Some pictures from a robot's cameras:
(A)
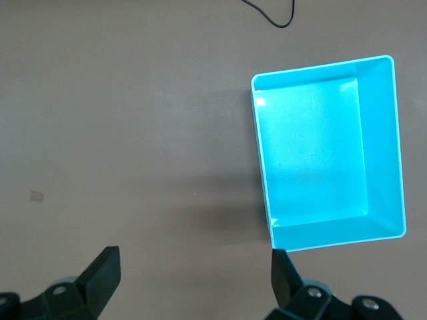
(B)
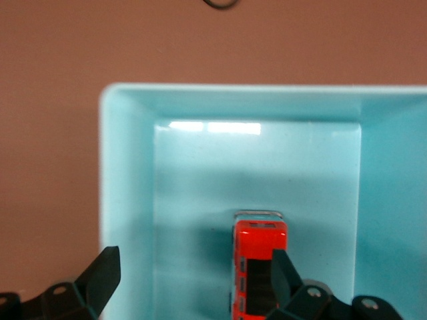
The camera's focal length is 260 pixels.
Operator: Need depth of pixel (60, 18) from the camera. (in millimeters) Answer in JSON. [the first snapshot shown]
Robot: {"estimate_mm": 533}
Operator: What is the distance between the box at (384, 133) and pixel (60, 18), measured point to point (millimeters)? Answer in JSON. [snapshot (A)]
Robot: {"estimate_mm": 685}
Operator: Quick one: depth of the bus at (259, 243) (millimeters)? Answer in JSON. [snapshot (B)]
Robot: {"estimate_mm": 223}
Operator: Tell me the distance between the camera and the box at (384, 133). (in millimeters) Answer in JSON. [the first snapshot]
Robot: {"estimate_mm": 474}
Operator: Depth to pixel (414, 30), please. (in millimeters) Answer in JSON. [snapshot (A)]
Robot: {"estimate_mm": 519}
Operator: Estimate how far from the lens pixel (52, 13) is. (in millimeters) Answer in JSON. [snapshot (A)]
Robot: {"estimate_mm": 532}
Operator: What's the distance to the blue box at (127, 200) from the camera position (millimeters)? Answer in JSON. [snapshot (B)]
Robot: {"estimate_mm": 227}
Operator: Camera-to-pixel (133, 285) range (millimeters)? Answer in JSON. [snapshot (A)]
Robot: {"estimate_mm": 587}
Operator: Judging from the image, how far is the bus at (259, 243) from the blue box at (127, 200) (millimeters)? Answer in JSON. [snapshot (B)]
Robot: {"estimate_mm": 122}
